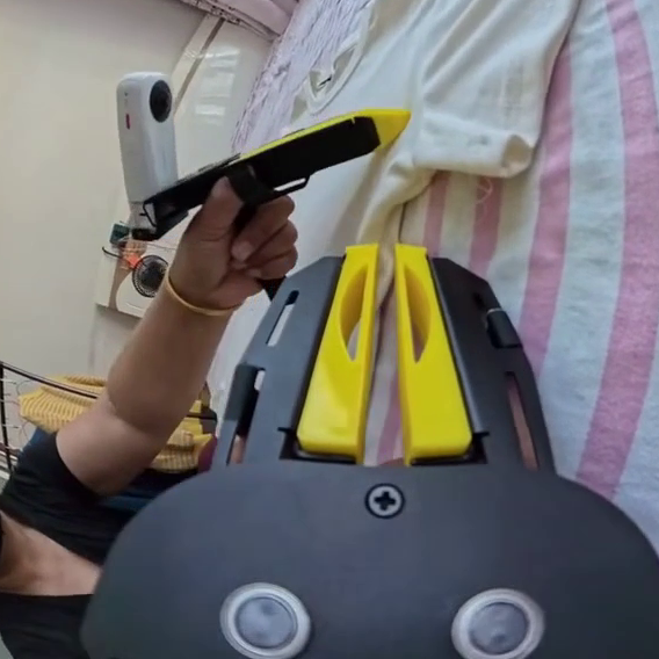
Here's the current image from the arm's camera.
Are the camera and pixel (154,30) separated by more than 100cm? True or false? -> True.
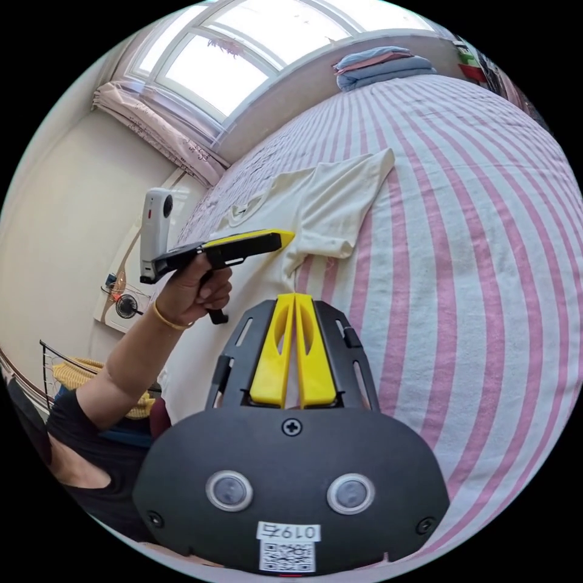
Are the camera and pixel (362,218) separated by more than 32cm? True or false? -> False.
